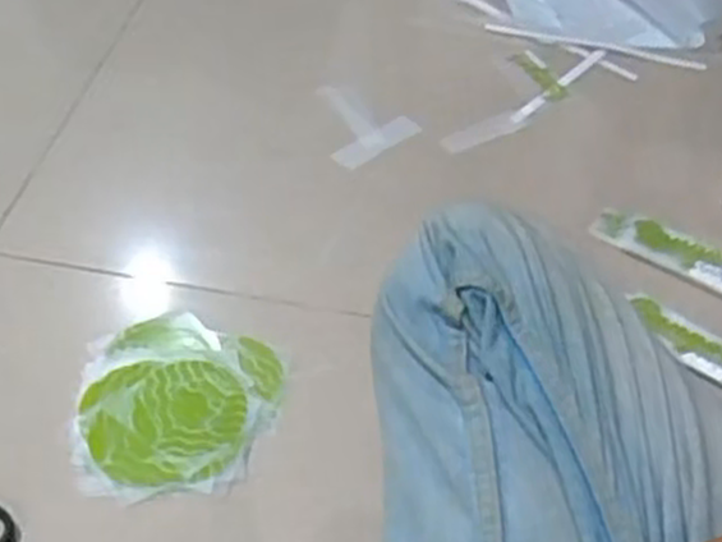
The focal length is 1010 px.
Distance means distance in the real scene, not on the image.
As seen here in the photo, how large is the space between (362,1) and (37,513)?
664 millimetres

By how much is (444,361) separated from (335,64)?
59.7 cm

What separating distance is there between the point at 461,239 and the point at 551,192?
0.343 meters

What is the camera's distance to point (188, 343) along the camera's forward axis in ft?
2.200

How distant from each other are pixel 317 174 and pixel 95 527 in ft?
1.094

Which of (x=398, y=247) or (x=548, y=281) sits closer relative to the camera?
(x=548, y=281)

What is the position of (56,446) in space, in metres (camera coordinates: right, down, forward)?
(-0.182, 0.105, 0.616)

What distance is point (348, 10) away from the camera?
3.527 ft

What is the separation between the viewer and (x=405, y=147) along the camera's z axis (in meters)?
0.858

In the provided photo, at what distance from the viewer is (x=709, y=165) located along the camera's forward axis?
91.3 centimetres

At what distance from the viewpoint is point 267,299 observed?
718 millimetres

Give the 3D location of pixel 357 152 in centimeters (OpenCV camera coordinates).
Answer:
(-0.3, -9.9, 85.0)

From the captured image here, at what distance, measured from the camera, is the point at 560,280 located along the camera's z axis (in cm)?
53.2

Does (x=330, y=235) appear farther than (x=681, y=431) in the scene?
Yes

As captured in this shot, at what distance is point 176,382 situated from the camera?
63.7 centimetres

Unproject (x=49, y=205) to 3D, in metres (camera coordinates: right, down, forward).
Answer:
(-0.237, -0.050, 0.784)

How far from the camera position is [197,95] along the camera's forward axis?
38.98 inches

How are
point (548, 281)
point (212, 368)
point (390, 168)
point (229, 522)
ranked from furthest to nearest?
point (390, 168) > point (212, 368) > point (229, 522) > point (548, 281)

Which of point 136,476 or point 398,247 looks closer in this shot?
point 136,476

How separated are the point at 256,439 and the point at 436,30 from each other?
56.2cm

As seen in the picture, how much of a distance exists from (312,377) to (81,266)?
19.3cm

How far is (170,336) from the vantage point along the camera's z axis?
67.5 cm

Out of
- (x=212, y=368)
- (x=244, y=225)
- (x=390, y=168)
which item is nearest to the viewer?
(x=212, y=368)
